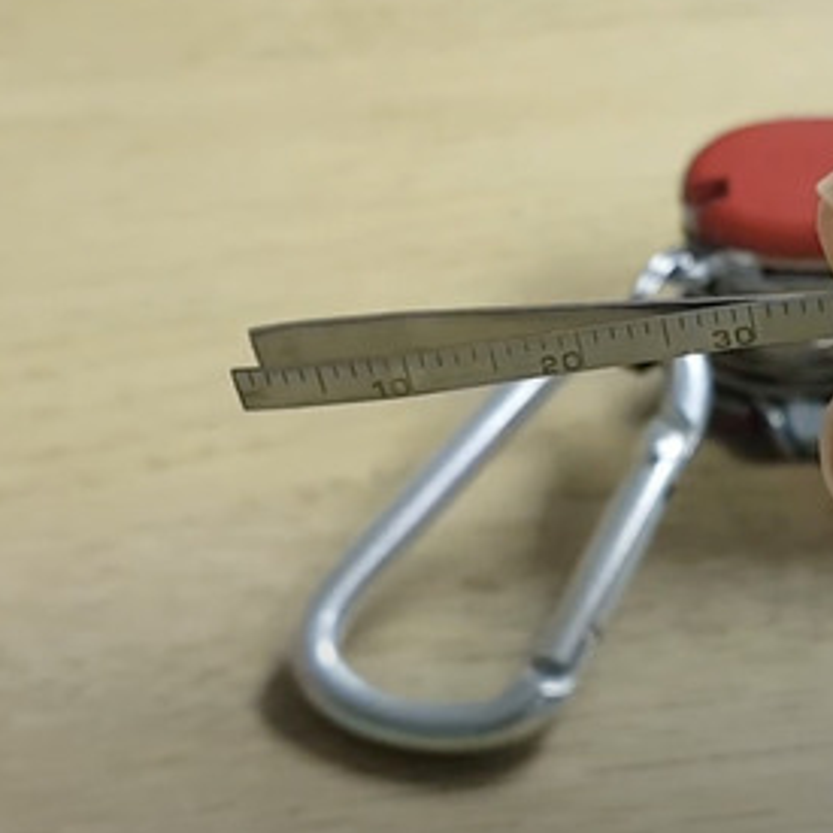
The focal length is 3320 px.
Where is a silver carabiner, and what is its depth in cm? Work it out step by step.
Location: (574, 601)
Endpoints: (349, 728), (695, 262)
Size in the image = √((695 - 349)² + (728 - 262)²) = 580 px
Actual size ≈ 4.0 cm
Distance = focal length · actual size / size in the image = 3320 · 4.0 / 580 = 22.9 cm
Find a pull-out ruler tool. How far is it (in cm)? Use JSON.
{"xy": [583, 337], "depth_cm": 20.3}
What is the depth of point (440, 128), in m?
0.27
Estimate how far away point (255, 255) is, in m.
0.26
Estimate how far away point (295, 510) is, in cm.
23.7
